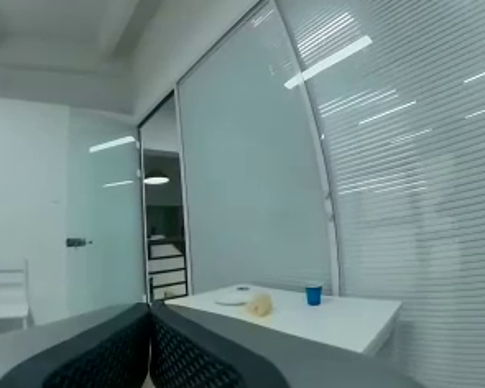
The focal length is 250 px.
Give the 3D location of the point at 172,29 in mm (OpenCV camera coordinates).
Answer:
(-587, -1611, 2053)

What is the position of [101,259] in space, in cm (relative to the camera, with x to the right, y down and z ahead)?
(-131.4, 65.9, 207.9)

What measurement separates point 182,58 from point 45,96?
5.301ft

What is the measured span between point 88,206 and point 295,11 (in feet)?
7.484

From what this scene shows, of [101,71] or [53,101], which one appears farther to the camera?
[101,71]

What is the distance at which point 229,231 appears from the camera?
1.525m

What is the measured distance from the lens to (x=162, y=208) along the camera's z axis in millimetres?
2859

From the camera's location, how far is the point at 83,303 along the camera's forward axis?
1886mm

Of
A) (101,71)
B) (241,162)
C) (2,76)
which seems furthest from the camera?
(101,71)

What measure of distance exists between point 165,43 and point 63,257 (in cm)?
235.1

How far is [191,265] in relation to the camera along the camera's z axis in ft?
5.877

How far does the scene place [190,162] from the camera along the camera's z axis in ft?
6.079

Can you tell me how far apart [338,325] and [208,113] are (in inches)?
57.76

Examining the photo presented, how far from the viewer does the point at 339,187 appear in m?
1.069

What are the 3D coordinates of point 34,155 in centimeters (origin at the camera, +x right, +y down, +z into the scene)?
(-192.7, -35.7, 175.0)

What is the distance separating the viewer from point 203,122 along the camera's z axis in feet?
5.713

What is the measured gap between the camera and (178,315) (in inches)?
3.89

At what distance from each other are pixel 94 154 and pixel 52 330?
259.9 centimetres

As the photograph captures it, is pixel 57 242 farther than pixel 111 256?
No

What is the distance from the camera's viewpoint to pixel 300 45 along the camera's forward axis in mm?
1169

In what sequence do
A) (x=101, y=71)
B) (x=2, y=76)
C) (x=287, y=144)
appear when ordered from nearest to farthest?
1. (x=287, y=144)
2. (x=2, y=76)
3. (x=101, y=71)

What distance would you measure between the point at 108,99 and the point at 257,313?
2.824 m

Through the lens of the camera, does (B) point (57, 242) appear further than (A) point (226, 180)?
Yes
